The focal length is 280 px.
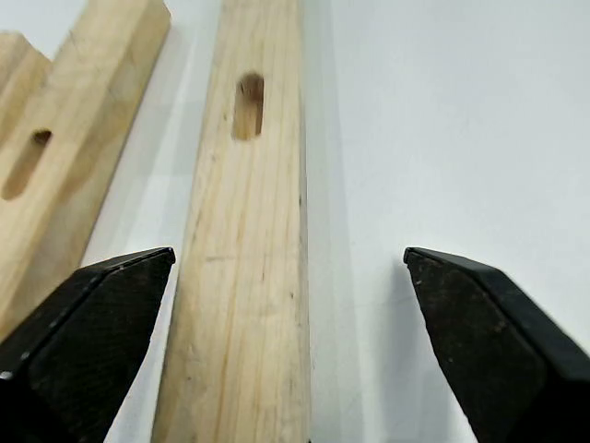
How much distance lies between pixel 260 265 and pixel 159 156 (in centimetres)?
9.4

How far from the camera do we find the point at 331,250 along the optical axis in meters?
0.112

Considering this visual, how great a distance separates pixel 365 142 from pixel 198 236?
3.37 inches

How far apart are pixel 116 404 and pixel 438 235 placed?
0.383 ft

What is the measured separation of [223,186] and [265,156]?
18 mm

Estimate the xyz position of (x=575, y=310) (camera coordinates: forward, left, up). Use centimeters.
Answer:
(9.7, -10.0, -2.5)

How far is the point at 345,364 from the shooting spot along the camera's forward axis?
0.097m

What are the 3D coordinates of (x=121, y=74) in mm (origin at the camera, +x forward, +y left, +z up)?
(142, 86, 84)

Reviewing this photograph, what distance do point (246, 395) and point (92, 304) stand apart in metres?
0.042

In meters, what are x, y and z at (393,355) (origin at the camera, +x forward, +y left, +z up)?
(0.097, -0.035, -0.040)

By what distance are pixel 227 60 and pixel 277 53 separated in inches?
0.89

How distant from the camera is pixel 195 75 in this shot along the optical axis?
0.530ft

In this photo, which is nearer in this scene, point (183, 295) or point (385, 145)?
point (183, 295)

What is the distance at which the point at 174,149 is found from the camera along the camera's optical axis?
5.68 inches

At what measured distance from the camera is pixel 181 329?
0.273ft

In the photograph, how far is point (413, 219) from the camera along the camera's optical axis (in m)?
0.113

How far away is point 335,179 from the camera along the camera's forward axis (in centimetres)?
12.4

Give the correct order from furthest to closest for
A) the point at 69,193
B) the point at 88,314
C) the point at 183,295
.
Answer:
the point at 69,193, the point at 183,295, the point at 88,314

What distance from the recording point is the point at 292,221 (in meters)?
0.093

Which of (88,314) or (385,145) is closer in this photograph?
(88,314)

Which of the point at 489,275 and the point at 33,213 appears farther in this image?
the point at 33,213

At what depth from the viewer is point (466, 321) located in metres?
0.066

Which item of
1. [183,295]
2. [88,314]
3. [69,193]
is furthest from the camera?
[69,193]
